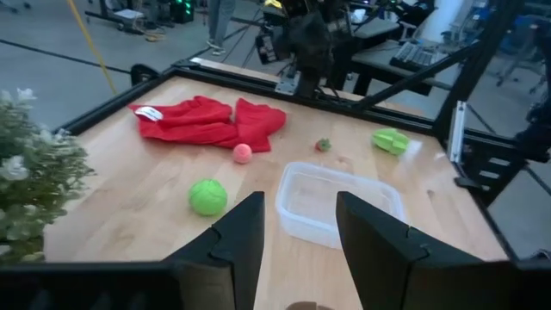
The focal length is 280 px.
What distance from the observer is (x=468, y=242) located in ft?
1.40

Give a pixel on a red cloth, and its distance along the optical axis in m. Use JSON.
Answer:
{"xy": [207, 122], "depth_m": 0.546}

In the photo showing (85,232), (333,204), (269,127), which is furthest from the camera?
(269,127)

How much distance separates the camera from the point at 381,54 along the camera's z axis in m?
1.07

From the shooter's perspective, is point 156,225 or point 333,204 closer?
point 156,225

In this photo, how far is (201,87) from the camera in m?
0.73

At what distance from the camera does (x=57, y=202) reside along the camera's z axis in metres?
0.20

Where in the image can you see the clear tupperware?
(314,200)

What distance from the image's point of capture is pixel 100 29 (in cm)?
339.7

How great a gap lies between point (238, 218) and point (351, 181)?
0.45 meters

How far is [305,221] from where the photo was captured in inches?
14.29

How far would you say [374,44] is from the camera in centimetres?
113.7

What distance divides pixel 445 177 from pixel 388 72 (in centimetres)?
52.7

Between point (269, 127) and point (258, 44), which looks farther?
point (269, 127)

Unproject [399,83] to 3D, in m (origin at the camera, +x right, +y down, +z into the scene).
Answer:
(0.331, -0.203, 0.757)

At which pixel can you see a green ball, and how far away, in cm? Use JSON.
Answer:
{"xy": [208, 197], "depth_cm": 37.0}

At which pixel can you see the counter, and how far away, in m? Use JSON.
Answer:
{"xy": [129, 168], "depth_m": 0.436}

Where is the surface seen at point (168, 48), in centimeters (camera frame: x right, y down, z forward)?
(-127.6, -127.9, 323.5)

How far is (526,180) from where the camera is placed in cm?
203.5

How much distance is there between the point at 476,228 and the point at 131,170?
1.853 ft

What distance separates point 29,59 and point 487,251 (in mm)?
3459
